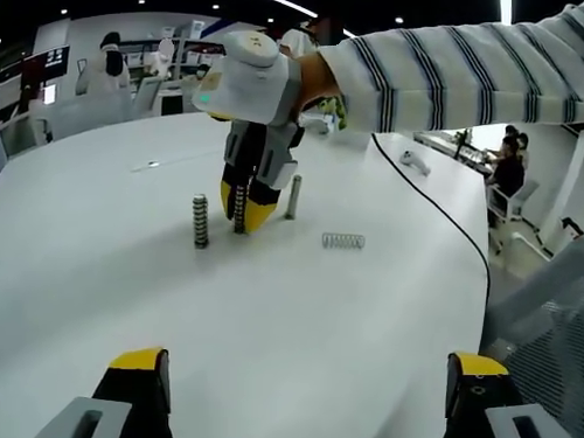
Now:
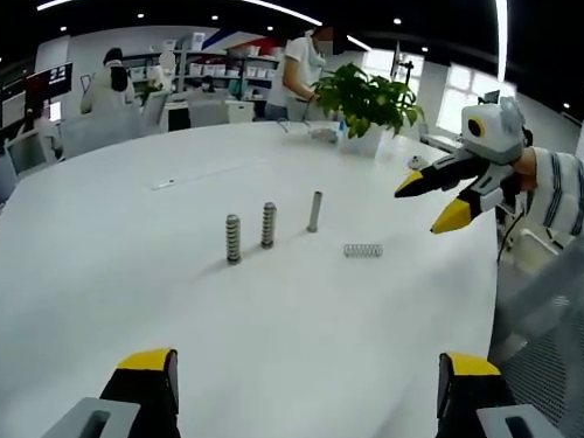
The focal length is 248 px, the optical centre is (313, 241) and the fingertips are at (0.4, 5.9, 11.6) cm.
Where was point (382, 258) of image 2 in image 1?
[363, 249]
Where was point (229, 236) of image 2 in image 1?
[196, 217]
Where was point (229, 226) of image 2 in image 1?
[196, 206]
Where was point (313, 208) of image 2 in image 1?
[292, 193]
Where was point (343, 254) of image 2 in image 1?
[322, 243]
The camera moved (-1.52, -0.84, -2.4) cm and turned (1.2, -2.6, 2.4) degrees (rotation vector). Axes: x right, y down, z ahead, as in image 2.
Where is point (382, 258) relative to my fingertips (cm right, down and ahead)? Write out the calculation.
Match in image 1: (363, 249)
Lens distortion: small
With the camera's turn undone = (363, 249) rotated by (-1.2, 2.6, -2.4) degrees = (375, 252)
Shift in x = 375 − 382 = -7 px, too small to triangulate
Depth ≈ 32.9 cm
Right of the camera ≈ 9.3 cm
Down from the camera ≈ 2.2 cm
Offset = (right, down, depth) − fingertips = (9.3, 2.2, 32.9) − (0.4, 5.9, 11.6) = (8.9, -3.7, 21.3) cm
Between the fingers? no
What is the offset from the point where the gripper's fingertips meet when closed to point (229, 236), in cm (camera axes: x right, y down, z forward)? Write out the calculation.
Match in image 1: (196, 217)
Lens distortion: too large to triangulate
Depth ≈ 24.9 cm
Right of the camera ≈ -8.8 cm
Down from the camera ≈ -0.6 cm
Offset = (right, down, depth) − fingertips = (-8.8, -0.6, 24.9) − (0.4, 5.9, 11.6) = (-9.2, -6.5, 13.3) cm
Between the fingers? no
